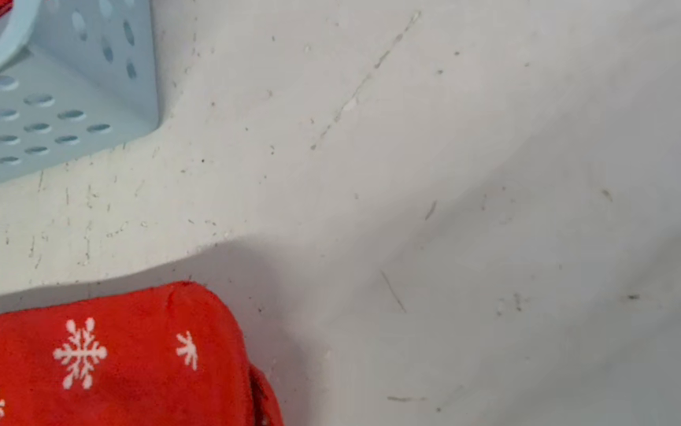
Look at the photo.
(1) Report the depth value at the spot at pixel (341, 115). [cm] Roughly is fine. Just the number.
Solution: 19
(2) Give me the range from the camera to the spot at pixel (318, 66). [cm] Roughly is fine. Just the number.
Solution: 20
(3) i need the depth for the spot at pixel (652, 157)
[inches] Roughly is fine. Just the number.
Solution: 7
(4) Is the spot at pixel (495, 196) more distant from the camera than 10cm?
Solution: Yes.
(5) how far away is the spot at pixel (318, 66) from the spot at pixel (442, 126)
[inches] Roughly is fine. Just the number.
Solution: 2
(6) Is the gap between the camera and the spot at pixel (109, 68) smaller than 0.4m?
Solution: Yes.
